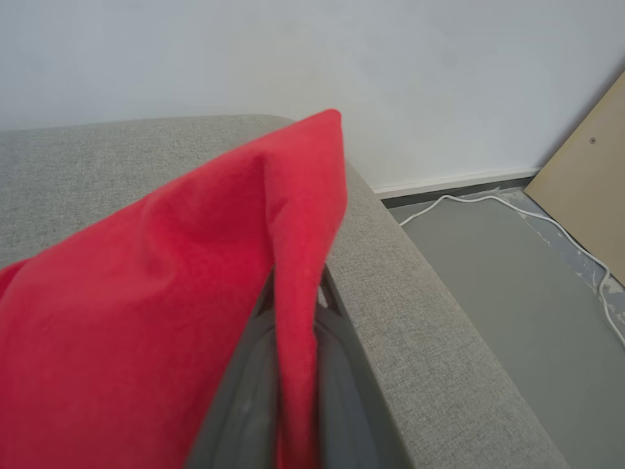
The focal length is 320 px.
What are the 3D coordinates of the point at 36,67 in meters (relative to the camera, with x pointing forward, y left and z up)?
(0.308, 0.279, 0.169)

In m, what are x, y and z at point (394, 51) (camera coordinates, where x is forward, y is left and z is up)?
(0.443, -0.115, 0.256)

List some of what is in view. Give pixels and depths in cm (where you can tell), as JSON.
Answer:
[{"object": "white cord", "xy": [467, 200]}, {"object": "grey floor", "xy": [499, 312]}, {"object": "garment", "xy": [142, 307]}, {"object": "pale wall", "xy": [154, 59], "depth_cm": 34.7}]

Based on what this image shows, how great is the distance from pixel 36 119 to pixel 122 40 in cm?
13.4

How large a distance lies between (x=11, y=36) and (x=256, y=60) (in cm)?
24.0

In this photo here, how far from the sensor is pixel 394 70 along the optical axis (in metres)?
0.466

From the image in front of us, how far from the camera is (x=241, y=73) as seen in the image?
394mm

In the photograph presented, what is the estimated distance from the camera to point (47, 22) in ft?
0.936

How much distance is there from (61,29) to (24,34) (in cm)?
3.3

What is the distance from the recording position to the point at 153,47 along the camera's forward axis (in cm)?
33.9

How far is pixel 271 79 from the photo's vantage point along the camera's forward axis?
41.3cm

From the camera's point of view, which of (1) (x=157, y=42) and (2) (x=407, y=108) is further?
(2) (x=407, y=108)

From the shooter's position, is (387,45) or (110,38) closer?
(110,38)

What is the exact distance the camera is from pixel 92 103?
355 mm

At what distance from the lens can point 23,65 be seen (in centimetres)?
30.3

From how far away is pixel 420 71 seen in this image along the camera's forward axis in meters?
0.487

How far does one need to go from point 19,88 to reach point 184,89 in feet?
0.541

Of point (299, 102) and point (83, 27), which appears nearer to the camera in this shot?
point (83, 27)
